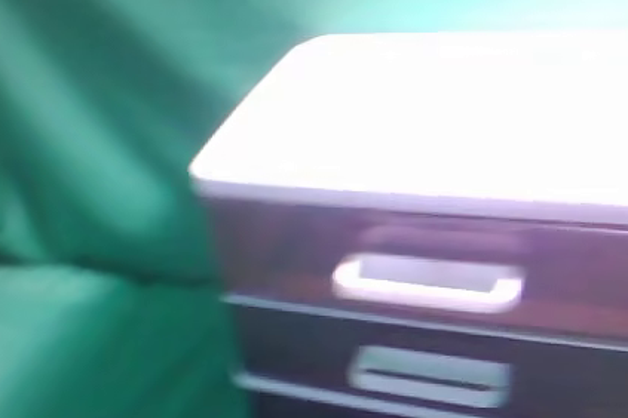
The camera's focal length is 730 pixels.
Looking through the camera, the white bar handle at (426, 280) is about 44.9cm away.
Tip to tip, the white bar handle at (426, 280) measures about 11.4cm.
